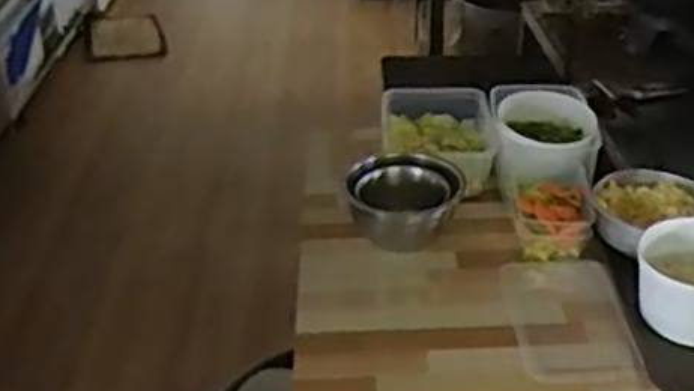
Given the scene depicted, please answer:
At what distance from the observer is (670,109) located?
2.018 metres

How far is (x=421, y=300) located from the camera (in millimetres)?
1401

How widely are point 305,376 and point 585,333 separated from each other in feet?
1.251

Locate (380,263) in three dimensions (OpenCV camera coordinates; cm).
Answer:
(5.1, 10.3, 140.1)

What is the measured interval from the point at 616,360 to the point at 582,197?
1.045ft

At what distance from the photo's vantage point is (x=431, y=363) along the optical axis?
4.003 ft

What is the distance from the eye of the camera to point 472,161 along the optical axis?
5.139 ft

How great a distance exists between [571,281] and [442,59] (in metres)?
1.332

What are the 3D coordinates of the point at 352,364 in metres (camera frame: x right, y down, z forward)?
(0.007, 0.221, 1.217)

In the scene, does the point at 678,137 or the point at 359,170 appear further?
the point at 678,137

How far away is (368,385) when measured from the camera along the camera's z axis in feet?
3.849

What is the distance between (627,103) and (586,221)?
1.983ft

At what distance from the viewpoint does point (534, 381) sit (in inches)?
46.68

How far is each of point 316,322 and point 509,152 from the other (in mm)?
435

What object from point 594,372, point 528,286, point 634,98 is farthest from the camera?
point 634,98

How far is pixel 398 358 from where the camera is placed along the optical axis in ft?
4.026

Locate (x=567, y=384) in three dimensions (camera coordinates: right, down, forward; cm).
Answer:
(28.3, 24.2, 117.8)

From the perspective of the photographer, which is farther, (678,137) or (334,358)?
(678,137)

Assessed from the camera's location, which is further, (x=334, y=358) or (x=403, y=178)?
(x=403, y=178)

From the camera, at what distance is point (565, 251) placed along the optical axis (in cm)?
137.7

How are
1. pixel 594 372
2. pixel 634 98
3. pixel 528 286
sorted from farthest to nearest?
pixel 634 98
pixel 528 286
pixel 594 372

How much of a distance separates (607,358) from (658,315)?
0.351ft

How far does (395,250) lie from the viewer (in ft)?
4.618
